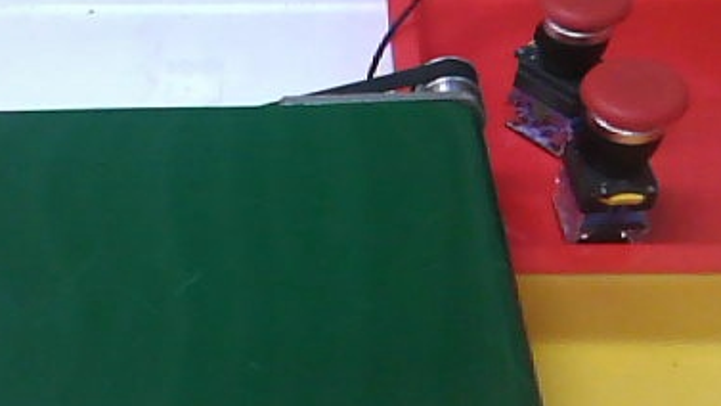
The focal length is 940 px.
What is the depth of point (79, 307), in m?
0.31
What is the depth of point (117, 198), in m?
0.34
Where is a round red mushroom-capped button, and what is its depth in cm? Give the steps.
Pixel: (584, 0)
Edges: (542, 1), (630, 1)
Apparent span = 630 - 542 = 88 px
Actual span ≈ 3.5 cm
Distance from the camera = focal length · actual span / apparent span = 940 · 3.5 / 88 = 37.4 cm
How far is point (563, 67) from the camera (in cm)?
41.0
